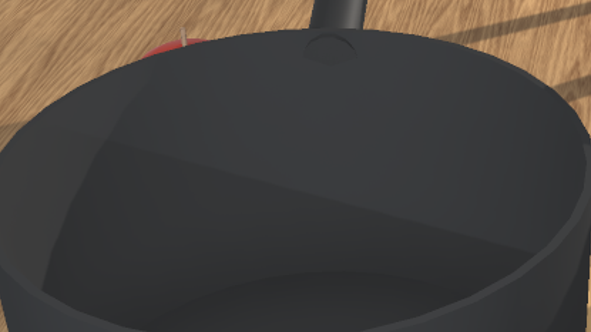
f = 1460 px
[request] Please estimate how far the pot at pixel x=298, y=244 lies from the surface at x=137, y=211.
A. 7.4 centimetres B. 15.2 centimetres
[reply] A.
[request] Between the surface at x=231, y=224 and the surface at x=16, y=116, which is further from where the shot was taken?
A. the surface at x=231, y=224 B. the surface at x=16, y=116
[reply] B.
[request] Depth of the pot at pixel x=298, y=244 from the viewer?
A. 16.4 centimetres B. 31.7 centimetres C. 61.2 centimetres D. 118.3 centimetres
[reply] C.
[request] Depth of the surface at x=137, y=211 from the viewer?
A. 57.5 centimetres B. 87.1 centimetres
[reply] A.
